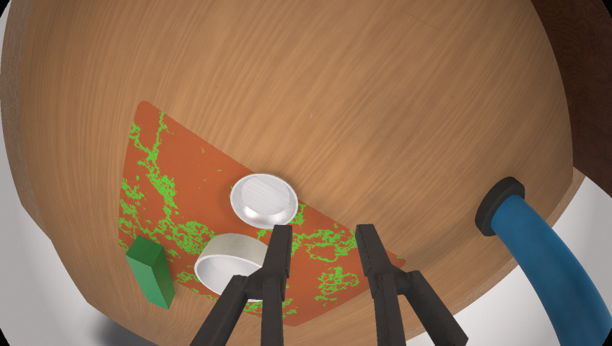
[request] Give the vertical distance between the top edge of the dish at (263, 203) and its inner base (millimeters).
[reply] around 11 mm
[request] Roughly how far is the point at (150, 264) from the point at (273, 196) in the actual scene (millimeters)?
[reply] around 191 mm
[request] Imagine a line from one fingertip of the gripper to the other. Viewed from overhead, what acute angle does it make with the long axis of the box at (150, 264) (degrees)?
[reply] around 71°
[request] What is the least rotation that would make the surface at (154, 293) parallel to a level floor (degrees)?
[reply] around 0°
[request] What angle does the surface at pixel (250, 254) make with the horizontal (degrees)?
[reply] around 84°
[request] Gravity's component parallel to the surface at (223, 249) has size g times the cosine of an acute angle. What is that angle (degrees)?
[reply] around 6°
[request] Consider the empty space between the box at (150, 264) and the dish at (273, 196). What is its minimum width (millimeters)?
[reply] around 149 mm
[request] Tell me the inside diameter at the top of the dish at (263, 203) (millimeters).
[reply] around 57 mm
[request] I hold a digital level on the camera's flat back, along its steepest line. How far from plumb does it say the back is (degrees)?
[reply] around 61°
